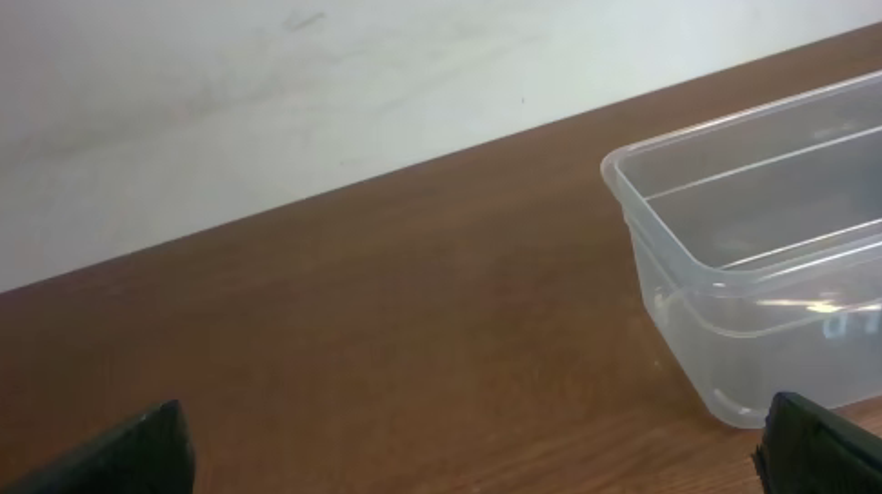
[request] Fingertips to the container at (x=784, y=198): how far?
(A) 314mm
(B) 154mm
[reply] (A)
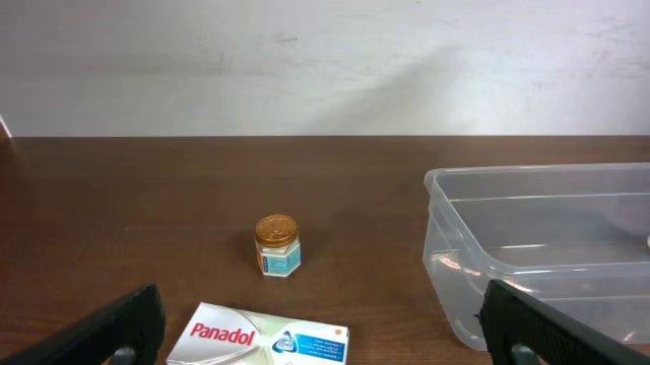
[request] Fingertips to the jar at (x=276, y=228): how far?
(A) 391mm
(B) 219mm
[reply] (B)
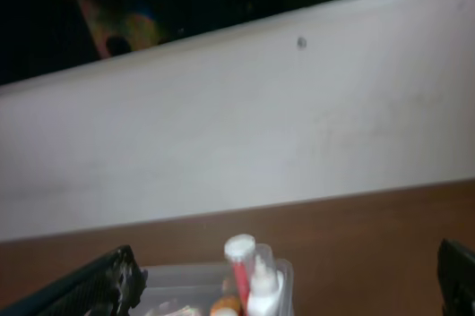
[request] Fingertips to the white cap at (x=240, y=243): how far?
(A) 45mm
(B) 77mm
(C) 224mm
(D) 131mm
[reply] (C)
